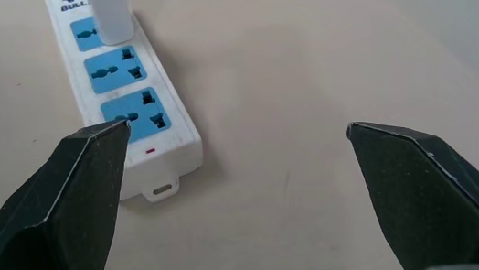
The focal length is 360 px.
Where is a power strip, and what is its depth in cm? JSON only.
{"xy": [120, 82], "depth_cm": 21.9}
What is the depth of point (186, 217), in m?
0.195
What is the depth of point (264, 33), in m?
0.295
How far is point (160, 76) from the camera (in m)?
0.223
